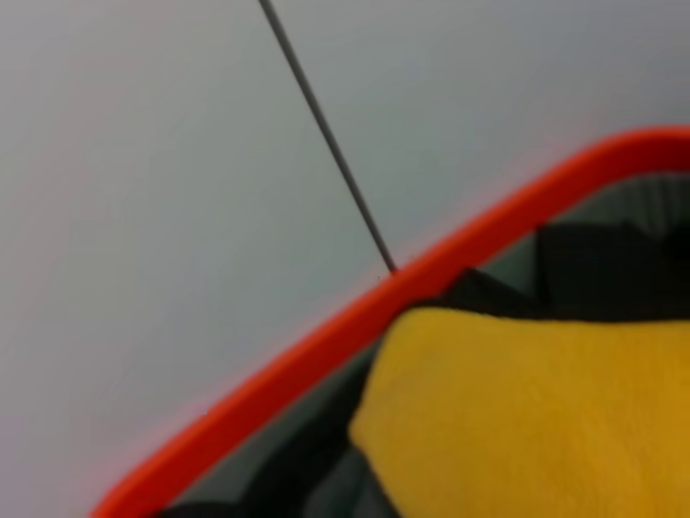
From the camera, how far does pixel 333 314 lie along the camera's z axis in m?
0.28
